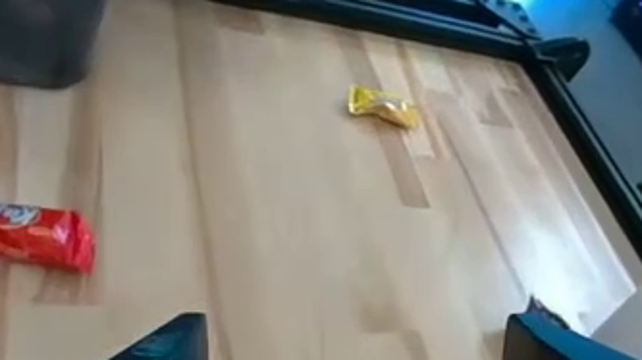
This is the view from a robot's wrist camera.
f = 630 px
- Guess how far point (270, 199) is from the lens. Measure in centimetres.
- Estimated at 38.7 cm.
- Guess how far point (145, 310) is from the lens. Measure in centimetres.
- Estimated at 30.3 cm.
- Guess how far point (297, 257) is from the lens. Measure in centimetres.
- Estimated at 36.3 cm.
